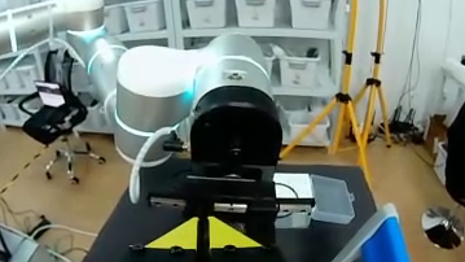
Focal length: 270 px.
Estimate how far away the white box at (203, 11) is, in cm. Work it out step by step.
True size ≈ 25.0 cm
Edges: (188, 11), (226, 11)
Size in pixels = 226 − 188 = 38 px
Distance = focal length × true size ÷ size in pixels = 270 × 25.0 ÷ 38 = 177.6 cm
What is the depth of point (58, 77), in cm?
185.9
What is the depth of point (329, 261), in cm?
48.4
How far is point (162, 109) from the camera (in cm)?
34.8
